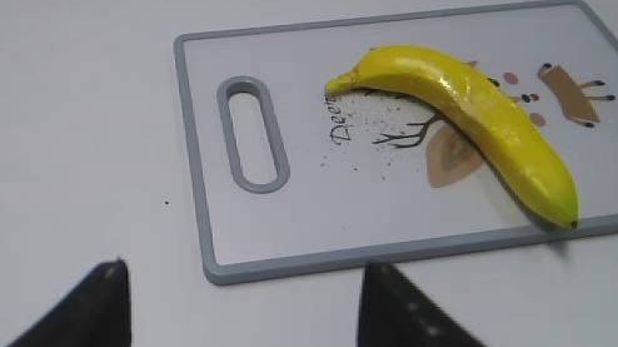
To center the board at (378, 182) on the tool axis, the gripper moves 0.094 m to the right and 0.096 m down.
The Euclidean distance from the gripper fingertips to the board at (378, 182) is 0.309 m.
